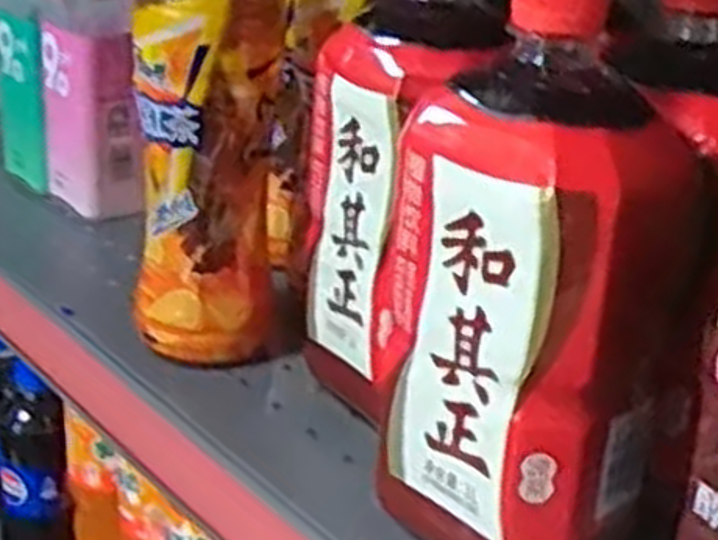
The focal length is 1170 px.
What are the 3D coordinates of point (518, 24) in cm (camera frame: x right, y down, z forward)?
(5.1, -7.9, 37.3)

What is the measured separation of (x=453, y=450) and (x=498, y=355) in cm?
4.6

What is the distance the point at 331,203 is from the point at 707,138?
0.533 ft

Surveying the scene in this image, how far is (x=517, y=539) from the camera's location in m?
0.41

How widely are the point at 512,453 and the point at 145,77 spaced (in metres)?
0.23

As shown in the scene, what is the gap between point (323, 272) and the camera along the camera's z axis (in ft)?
1.66

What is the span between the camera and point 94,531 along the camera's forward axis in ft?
2.51

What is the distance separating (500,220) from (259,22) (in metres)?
0.18

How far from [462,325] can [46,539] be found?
525 millimetres

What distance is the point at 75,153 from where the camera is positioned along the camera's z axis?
0.72m

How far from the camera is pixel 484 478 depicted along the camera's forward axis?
405 mm

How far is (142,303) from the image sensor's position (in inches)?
21.72

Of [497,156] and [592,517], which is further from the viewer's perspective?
[592,517]

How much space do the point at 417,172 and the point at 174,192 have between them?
16.8 centimetres

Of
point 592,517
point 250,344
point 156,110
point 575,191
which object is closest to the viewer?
point 575,191

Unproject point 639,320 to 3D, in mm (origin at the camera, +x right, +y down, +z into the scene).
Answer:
(91, 16, 385)

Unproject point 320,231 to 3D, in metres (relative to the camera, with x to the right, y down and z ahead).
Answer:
(-0.017, -0.017, 0.508)

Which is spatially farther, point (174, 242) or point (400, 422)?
point (174, 242)

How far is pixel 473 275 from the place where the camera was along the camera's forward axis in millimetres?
383

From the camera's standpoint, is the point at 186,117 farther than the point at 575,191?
Yes

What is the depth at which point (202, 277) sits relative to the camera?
0.54m

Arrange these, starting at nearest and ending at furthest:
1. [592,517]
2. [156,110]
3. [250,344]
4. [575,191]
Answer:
[575,191] < [592,517] < [156,110] < [250,344]

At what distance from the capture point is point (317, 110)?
0.48 meters
